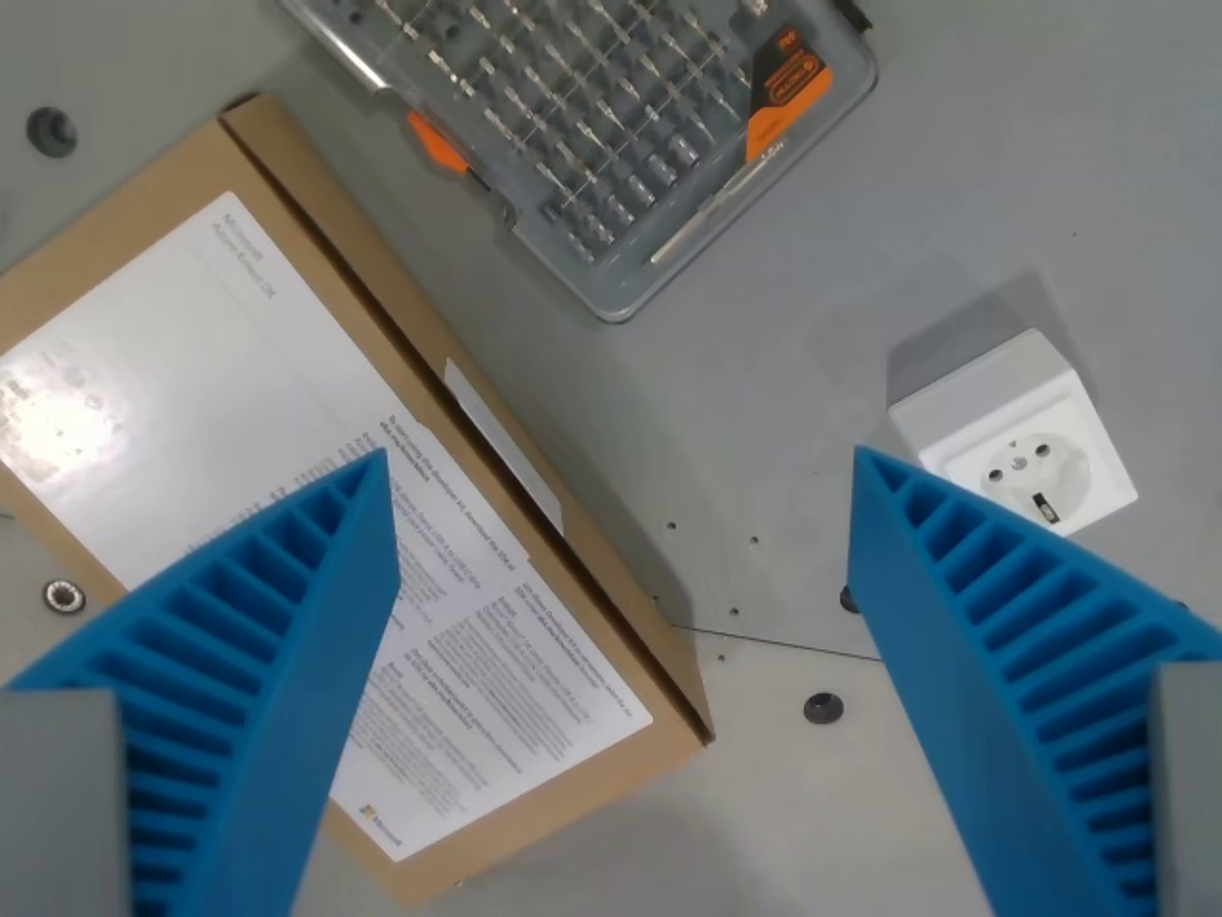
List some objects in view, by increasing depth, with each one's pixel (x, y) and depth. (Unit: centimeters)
1. brown cardboard box: [254, 151]; 36.9 cm
2. screwdriver bit set case: [615, 140]; 40.2 cm
3. white power socket: [1014, 426]; 41.4 cm

